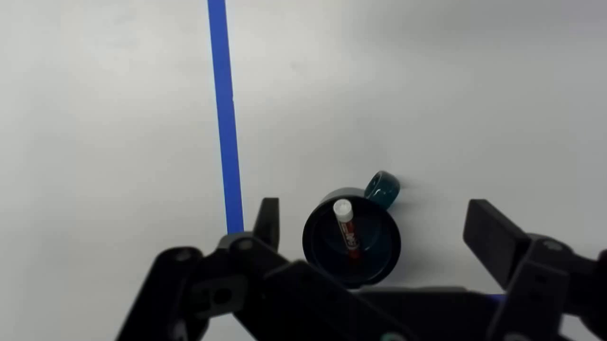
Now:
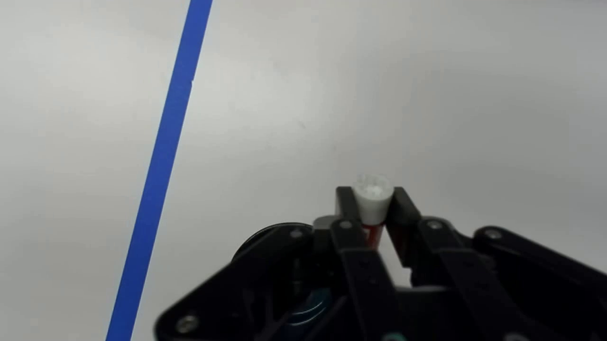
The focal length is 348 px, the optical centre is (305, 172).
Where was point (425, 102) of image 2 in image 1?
[426, 60]
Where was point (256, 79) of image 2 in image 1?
[280, 82]
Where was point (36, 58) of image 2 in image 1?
[115, 113]
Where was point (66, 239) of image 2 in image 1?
[183, 237]
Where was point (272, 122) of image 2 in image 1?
[303, 114]
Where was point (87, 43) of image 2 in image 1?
[145, 90]
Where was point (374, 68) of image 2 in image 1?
[375, 43]
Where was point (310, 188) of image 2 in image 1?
[346, 158]
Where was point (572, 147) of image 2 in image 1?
[569, 64]
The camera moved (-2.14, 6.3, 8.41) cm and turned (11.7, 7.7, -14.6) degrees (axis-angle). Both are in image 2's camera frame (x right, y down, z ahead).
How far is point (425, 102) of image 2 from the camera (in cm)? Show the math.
Match in image 1: (426, 60)
Lens distortion: small
Without the rotation = (426, 60) rotated by (-11.7, -7.7, 14.6) degrees = (386, 162)
Shift in y = 162 − 102 = 60 px
Pixels from centre = 162 − 172 = -10 px
Depth = (focal length × move down − pixels from centre × move ahead) / shift = (348 × 6.3 − (-10) × 8.41) / 60 = (2192.4 − (-84.1)) / 60 = 2276.5 / 60 = 37.9 cm
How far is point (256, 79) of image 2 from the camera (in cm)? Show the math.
Match in image 1: (280, 82)
Lens distortion: small
Without the rotation = (280, 82) rotated by (-11.7, -7.7, 14.6) degrees = (249, 144)
Shift in y = 144 − 79 = 65 px
Pixels from centre = 144 − 172 = -28 px
Depth = (focal length × move down − pixels from centre × move ahead) / shift = (348 × 6.3 − (-28) × 8.41) / 65 = (2192.4 − (-235.48)) / 65 = 2427.88 / 65 = 37.4 cm
